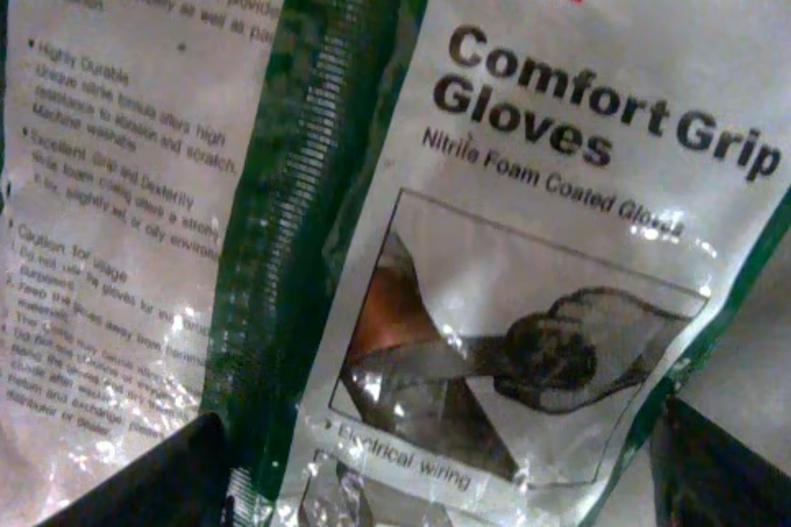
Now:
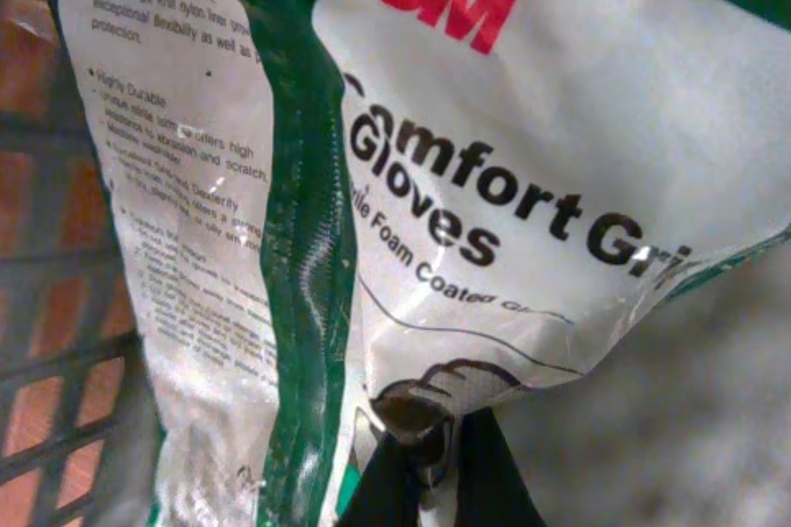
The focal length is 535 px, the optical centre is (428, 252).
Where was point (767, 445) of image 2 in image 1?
out of view
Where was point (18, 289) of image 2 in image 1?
out of view
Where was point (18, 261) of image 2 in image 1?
out of view
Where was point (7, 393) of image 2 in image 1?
out of view
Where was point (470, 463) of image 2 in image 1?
on the gripper
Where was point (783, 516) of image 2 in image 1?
out of view
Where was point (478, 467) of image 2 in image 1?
on the gripper
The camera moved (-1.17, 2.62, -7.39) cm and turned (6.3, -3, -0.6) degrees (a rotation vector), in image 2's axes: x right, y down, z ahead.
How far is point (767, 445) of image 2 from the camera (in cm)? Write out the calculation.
Same point in image 1: out of view, so can't triangulate
Depth ≈ 15.7 cm
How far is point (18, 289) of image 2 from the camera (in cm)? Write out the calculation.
Same point in image 1: out of view, so can't triangulate
Depth ≈ 14.3 cm
